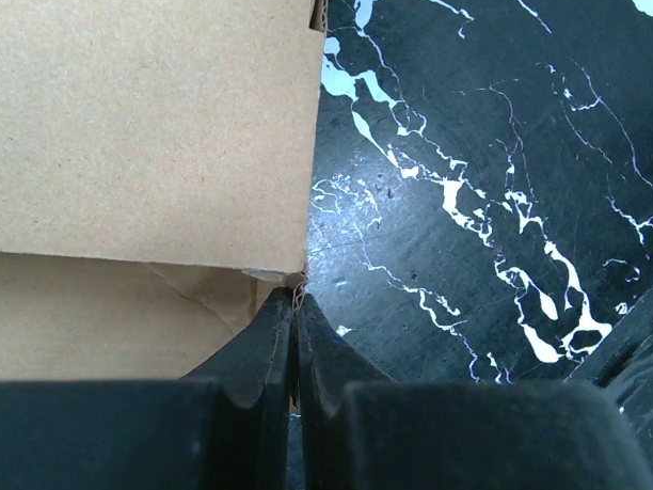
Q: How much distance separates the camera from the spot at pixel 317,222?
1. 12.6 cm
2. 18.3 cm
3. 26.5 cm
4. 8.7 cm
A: 2. 18.3 cm
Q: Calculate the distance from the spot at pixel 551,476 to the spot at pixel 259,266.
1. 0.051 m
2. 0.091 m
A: 2. 0.091 m
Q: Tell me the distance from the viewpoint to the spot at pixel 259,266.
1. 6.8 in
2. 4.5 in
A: 2. 4.5 in
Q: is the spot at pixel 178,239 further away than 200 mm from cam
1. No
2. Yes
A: 1. No
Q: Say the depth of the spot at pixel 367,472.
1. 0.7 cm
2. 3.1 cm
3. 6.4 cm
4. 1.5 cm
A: 2. 3.1 cm
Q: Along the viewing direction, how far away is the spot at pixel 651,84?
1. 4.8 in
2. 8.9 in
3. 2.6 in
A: 2. 8.9 in
